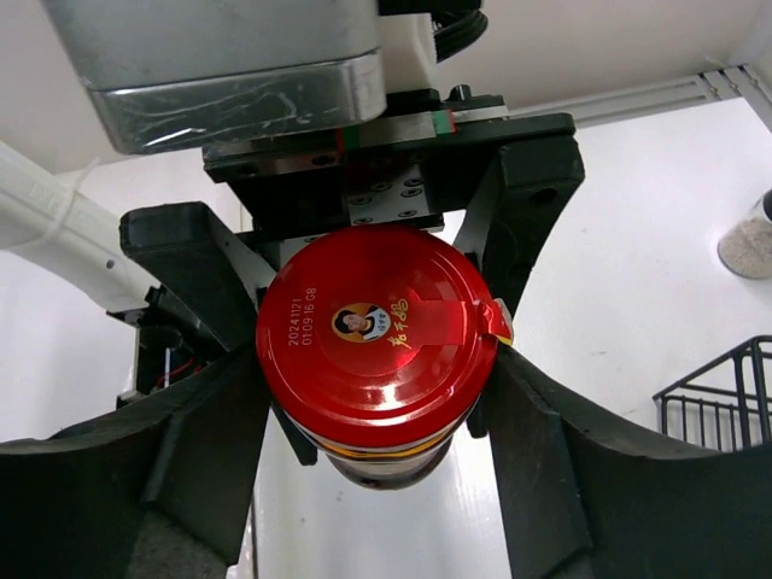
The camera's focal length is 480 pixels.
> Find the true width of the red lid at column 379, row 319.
64 millimeters
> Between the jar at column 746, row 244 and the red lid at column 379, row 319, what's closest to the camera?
The red lid
